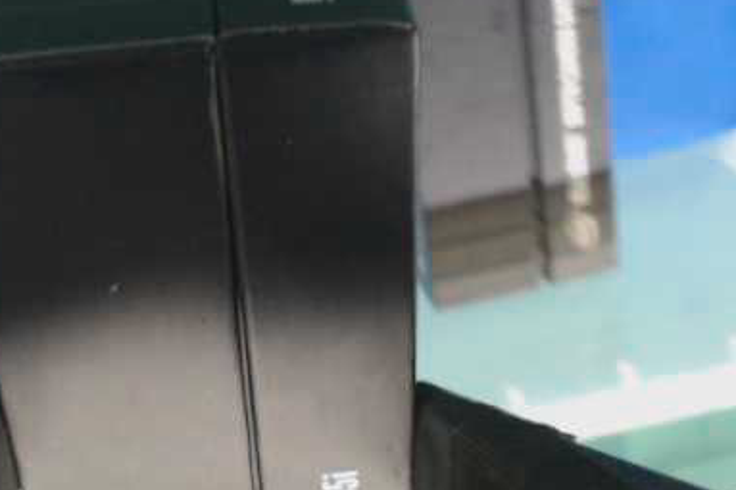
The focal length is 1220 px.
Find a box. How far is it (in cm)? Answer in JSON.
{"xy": [314, 10], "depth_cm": 12.4}
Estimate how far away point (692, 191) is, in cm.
40.9
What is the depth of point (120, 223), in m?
0.13
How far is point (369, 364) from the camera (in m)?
0.14
